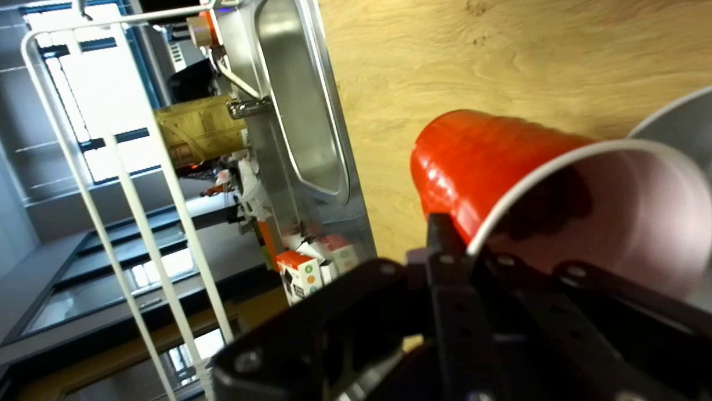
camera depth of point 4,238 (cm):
436
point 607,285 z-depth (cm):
11
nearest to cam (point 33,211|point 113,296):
point 113,296
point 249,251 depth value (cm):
423
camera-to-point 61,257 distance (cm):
460
